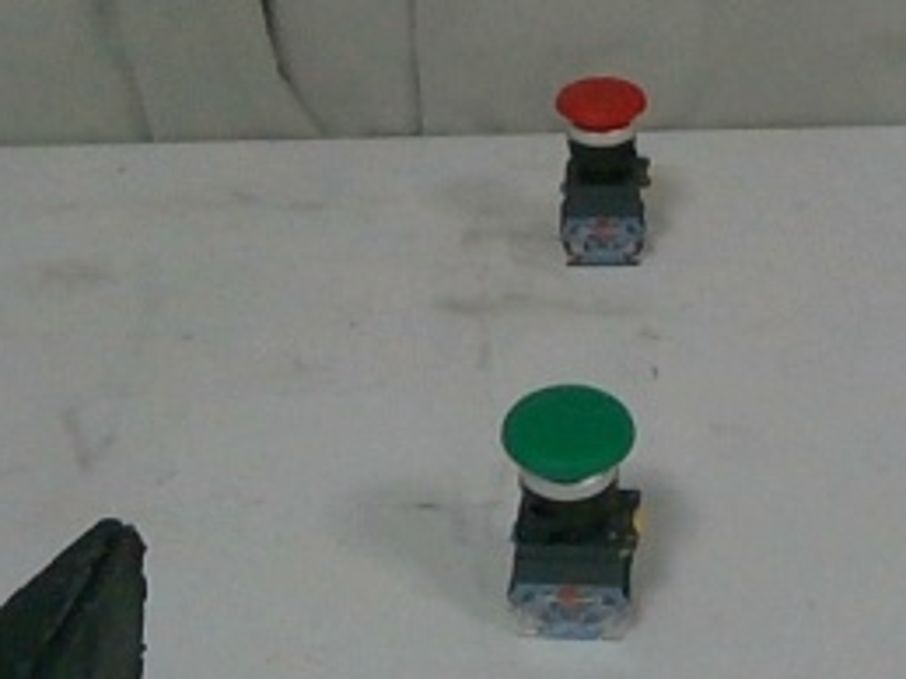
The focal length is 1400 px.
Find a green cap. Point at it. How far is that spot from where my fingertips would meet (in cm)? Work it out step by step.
Where the fingertips would meet: at (658, 526), depth ≈ 10.0 cm
Green cap: at (564, 432), depth ≈ 39.6 cm
Ahead = object depth - fingertip depth = 39.6 - 10.0 = 29.6 cm
Right of the fingertips ≈ -0.3 cm
Down from the fingertips ≈ 4.0 cm
Total distance = √(ahead² + right² + down²) = √(29.6² + (-0.3)² + 4.0²) = 29.9 cm
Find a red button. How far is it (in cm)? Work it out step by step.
Pixel: (596, 106)
Edge pixels: (557, 105), (645, 105)
Apparent size = 645 - 557 = 88 px
Actual size ≈ 3.6 cm
Depth = focal length · actual size / apparent size = 1400 · 3.6 / 88 = 57.3 cm
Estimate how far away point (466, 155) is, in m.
0.692
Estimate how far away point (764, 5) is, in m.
0.655
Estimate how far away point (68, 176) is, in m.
0.686
